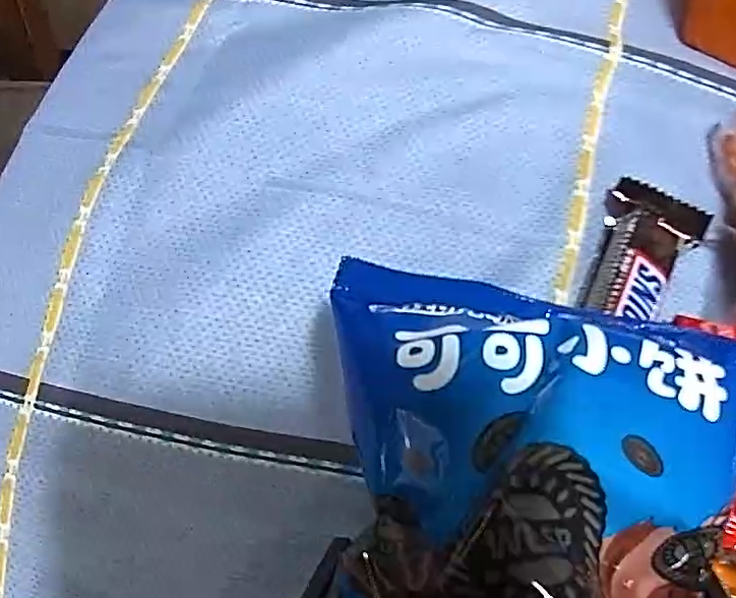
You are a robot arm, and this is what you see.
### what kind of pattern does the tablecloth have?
yellow and dark stripes crossing

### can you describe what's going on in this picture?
a shiny blue snack packet with white chinese writing lies on a pale blue-grey tablecloth with crossing stripes. a dark brown candy bar sits just behind it, and there are bits of red and orange at the right edge.

### Guess how far the surface at 460,8 is from the lens.
22.4 centimetres.

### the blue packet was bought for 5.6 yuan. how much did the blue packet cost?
the blue packet cost 5.6 yuan.

### I'd like the distance from the camera to the blue-clothed counter near 317,135.
20.6 centimetres.

### How far does the camera sit from the blue cookie bag near 541,481?
7.9 centimetres.

### Camera distance of the surface at 159,98?
21.4 centimetres.

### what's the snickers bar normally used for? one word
eating

